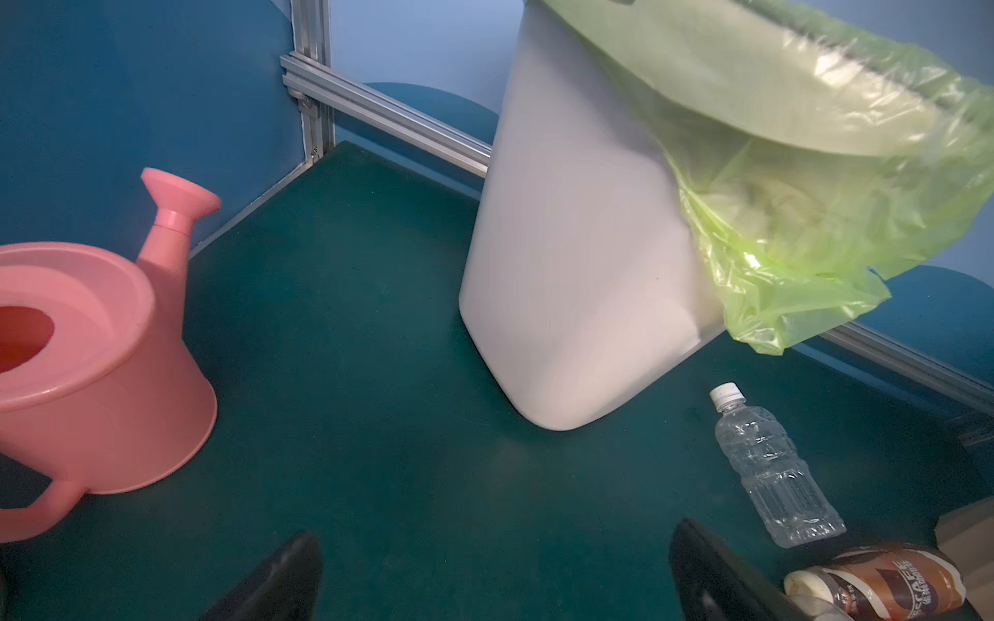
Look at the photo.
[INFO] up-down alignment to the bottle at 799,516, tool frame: Down 20.2 cm.
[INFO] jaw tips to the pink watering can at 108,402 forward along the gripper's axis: 8.1 cm.
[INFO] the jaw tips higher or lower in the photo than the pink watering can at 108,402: Lower.
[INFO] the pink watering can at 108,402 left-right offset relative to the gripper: Left 18.8 cm.
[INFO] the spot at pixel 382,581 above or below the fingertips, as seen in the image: Below.
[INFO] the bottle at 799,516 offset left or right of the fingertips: Right 29.6 cm.
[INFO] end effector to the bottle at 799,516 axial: 15.7 cm.
